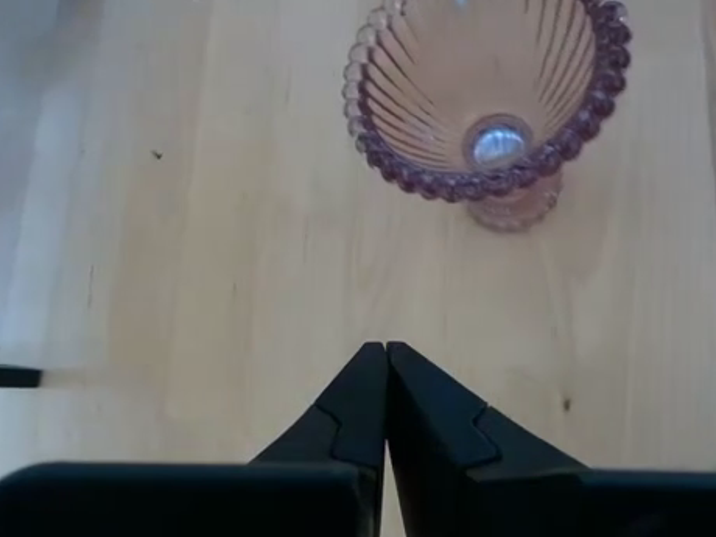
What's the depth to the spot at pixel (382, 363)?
92 mm
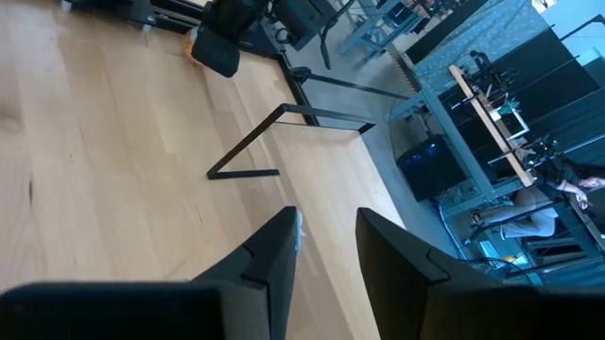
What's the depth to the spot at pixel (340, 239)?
343 mm
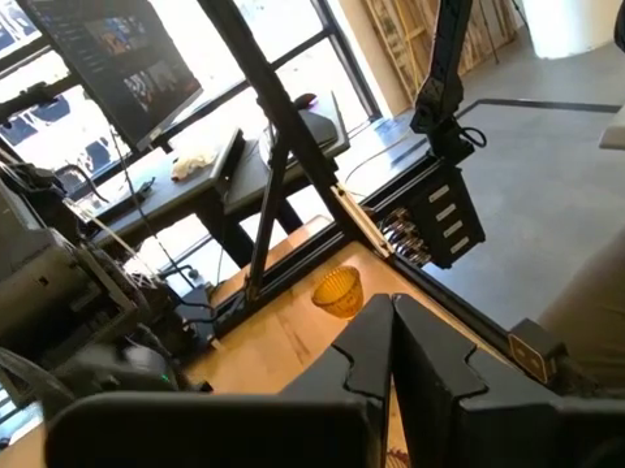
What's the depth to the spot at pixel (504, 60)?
3470 mm
